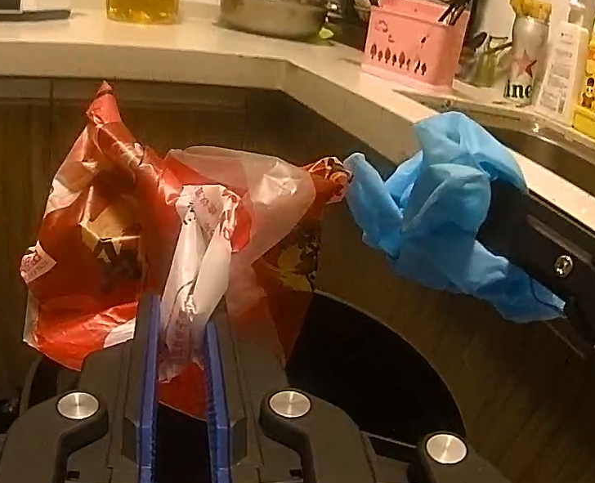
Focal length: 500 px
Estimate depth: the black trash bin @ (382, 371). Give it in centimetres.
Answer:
Roughly 31.9 centimetres.
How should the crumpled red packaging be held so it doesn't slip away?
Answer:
Pinch a gathered fold of it firmly between the jaws, since the thin plastic is slippery and floppy.
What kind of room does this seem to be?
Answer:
It looks like a kitchen, with a pale countertop, a sink and wooden cabinets.
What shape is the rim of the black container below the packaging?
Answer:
Rounded, like a circle
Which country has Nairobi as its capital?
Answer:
Nairobi is the capital of Kenya.
